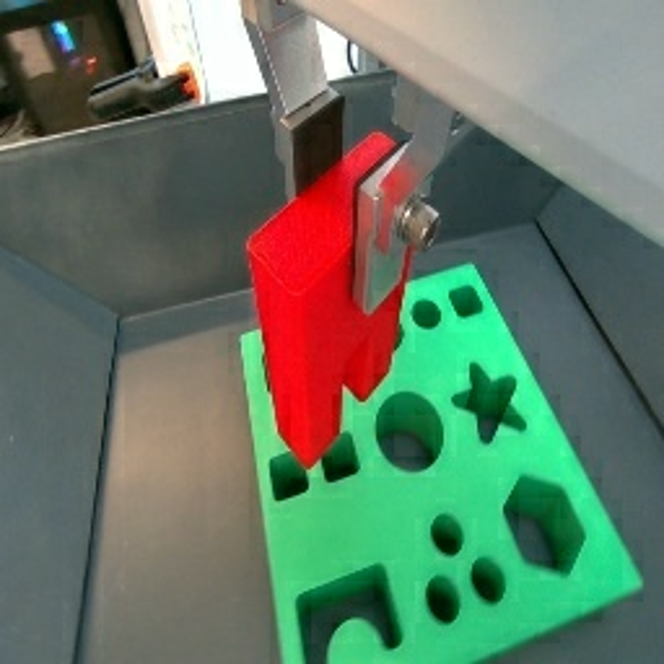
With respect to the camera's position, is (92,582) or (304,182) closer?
(304,182)

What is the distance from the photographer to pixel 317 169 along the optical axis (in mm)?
148

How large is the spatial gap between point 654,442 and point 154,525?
43.6 centimetres

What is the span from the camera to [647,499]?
329mm

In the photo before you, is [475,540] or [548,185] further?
[548,185]

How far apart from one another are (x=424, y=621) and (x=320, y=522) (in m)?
0.081

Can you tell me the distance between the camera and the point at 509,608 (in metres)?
0.253

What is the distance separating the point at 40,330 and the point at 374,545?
0.336 metres

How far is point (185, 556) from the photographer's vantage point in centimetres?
32.4

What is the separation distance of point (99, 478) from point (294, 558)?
0.656ft

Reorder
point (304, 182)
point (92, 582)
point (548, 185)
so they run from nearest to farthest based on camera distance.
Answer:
point (304, 182) → point (92, 582) → point (548, 185)

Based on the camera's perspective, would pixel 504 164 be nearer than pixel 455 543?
No

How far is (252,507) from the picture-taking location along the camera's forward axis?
1.119 feet

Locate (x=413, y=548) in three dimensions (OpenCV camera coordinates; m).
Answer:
(0.060, 0.110, 0.273)

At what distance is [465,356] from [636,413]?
0.171 meters

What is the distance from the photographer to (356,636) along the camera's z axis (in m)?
0.250

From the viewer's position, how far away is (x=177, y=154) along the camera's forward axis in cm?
38.2

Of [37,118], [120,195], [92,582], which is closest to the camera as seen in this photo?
[92,582]

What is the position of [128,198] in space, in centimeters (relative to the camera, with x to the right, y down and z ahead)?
(-19.1, -9.8, 39.1)

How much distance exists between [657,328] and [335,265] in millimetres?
379

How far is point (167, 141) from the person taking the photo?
375 millimetres

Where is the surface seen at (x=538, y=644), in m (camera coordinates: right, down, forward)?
(0.152, 0.167, 0.286)

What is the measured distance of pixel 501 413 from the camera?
1.155ft
